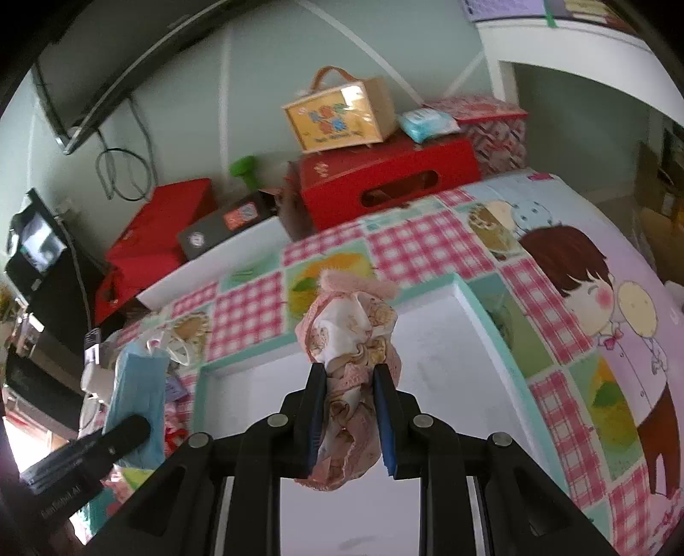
Distance from the blue mask at [139, 385] to the bunched pink patterned cloth at [351, 337]? I need it in centimetres. Just the number. 14.1
How far does the bunched pink patterned cloth at [351, 337] lie from the point of view of this shot? I need it in centimetres. Just the number. 11.4
More than 7 cm between the camera and the blue mask at [139, 385]? (yes/no) yes
Estimate the real-world distance between the spot at [506, 364] and the spot at [252, 96]. I need it in centimetres. Just the number. 71.1
what's the gap in depth from the spot at [413, 259] to the spot at [219, 263]
I need it in centimetres. Just the number. 14.9
Estimate depth: the spot at [480, 196]. I need it in centimetres. Just the number. 32.0
